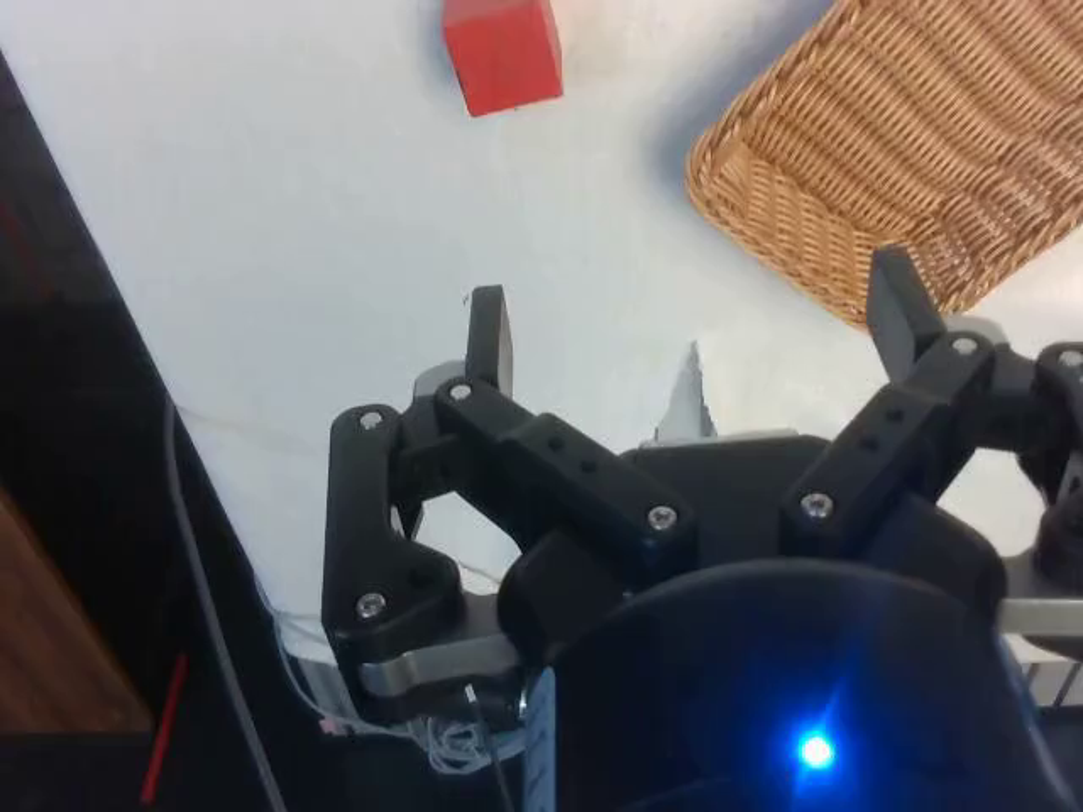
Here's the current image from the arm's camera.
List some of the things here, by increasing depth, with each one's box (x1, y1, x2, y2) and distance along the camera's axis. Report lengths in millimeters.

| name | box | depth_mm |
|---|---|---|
| red block | [443, 0, 562, 117] | 502 |
| brown wicker basket | [687, 0, 1083, 325] | 572 |

